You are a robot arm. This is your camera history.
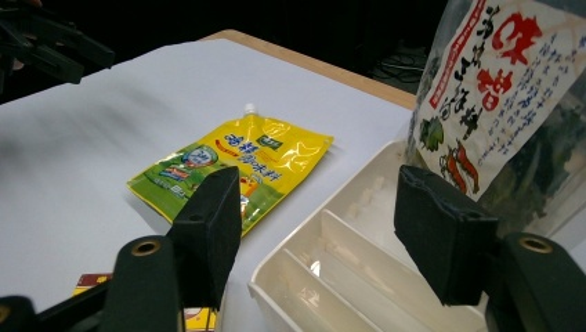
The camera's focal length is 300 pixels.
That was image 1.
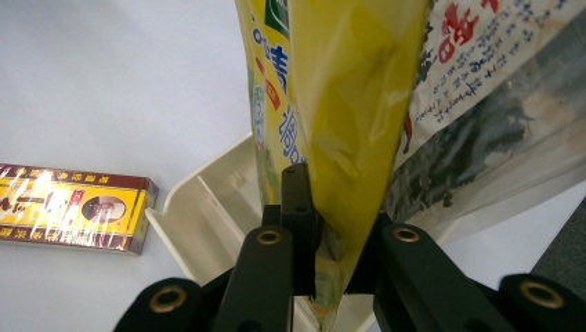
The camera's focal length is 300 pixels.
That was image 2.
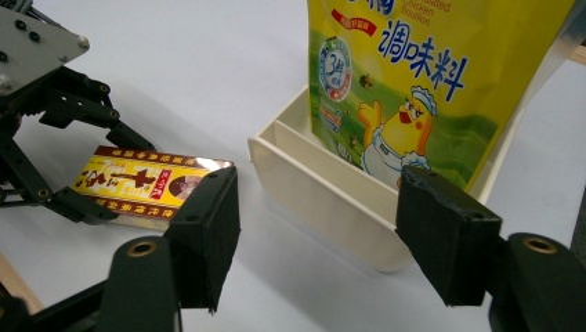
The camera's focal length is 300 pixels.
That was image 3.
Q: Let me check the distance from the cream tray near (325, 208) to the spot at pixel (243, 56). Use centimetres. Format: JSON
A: {"estimate_cm": 24.7}
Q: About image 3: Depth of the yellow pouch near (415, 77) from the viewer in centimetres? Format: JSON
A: {"estimate_cm": 14.8}
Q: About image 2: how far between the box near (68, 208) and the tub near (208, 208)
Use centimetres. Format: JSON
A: {"estimate_cm": 10.5}
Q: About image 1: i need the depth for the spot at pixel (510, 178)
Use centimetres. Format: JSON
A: {"estimate_cm": 15.9}
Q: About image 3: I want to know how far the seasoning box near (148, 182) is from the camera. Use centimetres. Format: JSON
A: {"estimate_cm": 23.5}
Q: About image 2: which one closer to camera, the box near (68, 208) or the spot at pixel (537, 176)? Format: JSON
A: {"estimate": "spot at pixel (537, 176)"}
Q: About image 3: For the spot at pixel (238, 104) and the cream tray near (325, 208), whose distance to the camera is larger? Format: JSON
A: {"estimate": "spot at pixel (238, 104)"}
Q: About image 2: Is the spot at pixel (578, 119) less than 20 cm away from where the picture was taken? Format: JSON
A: {"estimate": true}
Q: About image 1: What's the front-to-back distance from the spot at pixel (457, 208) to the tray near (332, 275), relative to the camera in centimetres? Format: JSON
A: {"estimate_cm": 19.0}
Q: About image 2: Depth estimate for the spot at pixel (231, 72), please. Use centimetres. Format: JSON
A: {"estimate_cm": 32.4}
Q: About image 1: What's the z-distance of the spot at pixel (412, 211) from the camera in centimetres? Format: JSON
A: {"estimate_cm": 8.9}
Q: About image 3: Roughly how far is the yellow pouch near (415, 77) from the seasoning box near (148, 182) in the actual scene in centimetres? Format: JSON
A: {"estimate_cm": 20.2}
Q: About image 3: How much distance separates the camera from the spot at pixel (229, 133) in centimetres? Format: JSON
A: {"estimate_cm": 29.1}
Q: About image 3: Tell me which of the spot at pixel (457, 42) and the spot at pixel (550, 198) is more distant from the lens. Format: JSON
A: {"estimate": "spot at pixel (550, 198)"}
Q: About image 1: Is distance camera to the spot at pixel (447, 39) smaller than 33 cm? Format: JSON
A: {"estimate": true}
